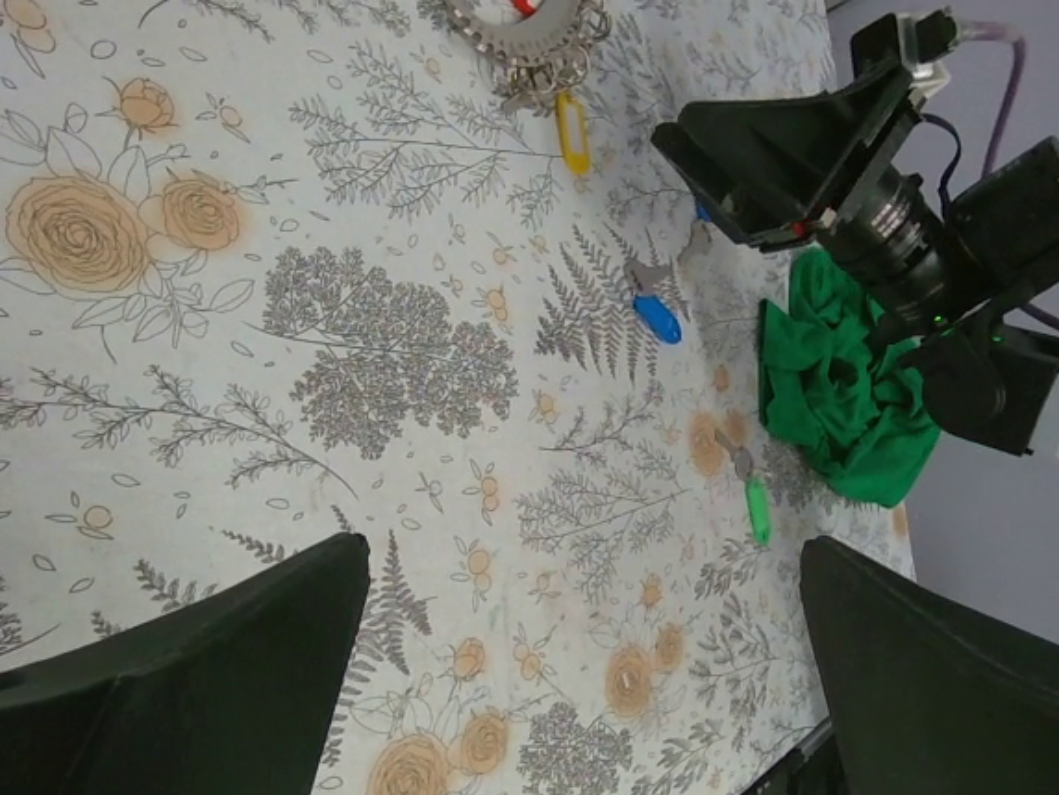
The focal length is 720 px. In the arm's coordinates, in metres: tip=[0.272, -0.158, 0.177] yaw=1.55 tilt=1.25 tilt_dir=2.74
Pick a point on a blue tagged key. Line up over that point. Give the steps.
Blue tagged key: pixel (660, 319)
Spot straight below the gripper: (235, 567)
Gap right in the image ≈ 0.244 m
Gap up in the image ≈ 0.167 m
Image right, in the arm's axes = (cos(yaw), sin(yaw)) = (cos(1.55), sin(1.55)) = (0.021, 1.000)
Image up, in the arm's axes = (-sin(yaw), cos(yaw)) = (-1.000, 0.021)
Move = gap right * image right + gap up * image up = 0.244 * (0.021, 1.000) + 0.167 * (-1.000, 0.021) = (-0.162, 0.248) m
New position = tip + move = (0.272, -0.158) + (-0.162, 0.248) = (0.110, 0.090) m
Distance to move = sqrt((-0.162)^2 + 0.248^2) = 0.296 m
Already lined up (within 0.02 m)? 0.296 >= 0.02, so no
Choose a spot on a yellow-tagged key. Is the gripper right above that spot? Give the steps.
Yellow-tagged key: pixel (569, 112)
Spot straight below the gripper: (235, 567)
Gap right in the image ≈ 0.159 m
Gap up in the image ≈ 0.272 m
Image right, in the arm's axes = (cos(yaw), sin(yaw)) = (cos(1.55), sin(1.55)) = (0.021, 1.000)
Image up, in the arm's axes = (-sin(yaw), cos(yaw)) = (-1.000, 0.021)
Move = gap right * image right + gap up * image up = 0.159 * (0.021, 1.000) + 0.272 * (-1.000, 0.021) = (-0.269, 0.165) m
New position = tip + move = (0.272, -0.158) + (-0.269, 0.165) = (0.003, 0.007) m
Distance to move = sqrt((-0.269)^2 + 0.165^2) = 0.316 m
Lined up (within 0.02 m)? 0.316 >= 0.02, so no
